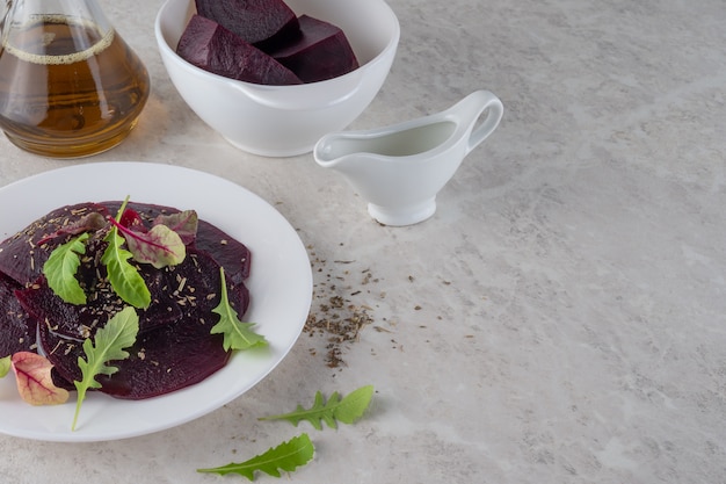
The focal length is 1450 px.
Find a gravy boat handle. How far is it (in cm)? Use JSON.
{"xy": [489, 118], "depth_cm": 85.9}
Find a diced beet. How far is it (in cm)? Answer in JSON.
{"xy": [230, 55], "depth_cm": 85.5}
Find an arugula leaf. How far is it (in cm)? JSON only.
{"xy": [104, 352], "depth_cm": 70.3}
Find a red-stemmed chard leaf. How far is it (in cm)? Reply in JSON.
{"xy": [154, 245], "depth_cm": 73.1}
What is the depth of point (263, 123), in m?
0.862
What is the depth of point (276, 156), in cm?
90.8
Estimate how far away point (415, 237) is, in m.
0.852
